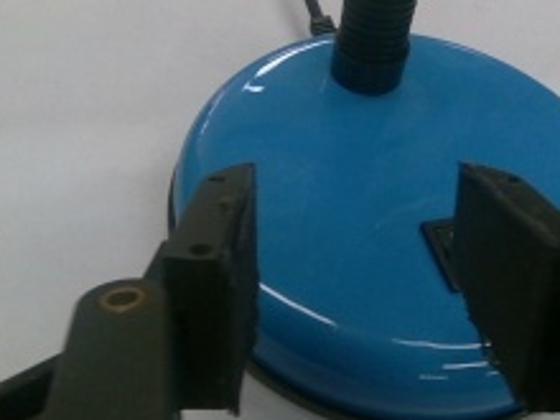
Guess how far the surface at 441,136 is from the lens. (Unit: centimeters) It's 16.7 cm away.
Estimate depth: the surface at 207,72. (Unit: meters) About 0.220 m.
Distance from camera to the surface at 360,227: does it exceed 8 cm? yes
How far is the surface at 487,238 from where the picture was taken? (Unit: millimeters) Its depth is about 93 mm.
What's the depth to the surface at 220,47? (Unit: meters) Somewhere near 0.231 m.
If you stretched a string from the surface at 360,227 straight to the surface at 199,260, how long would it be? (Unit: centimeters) Looks like 7.8 cm.
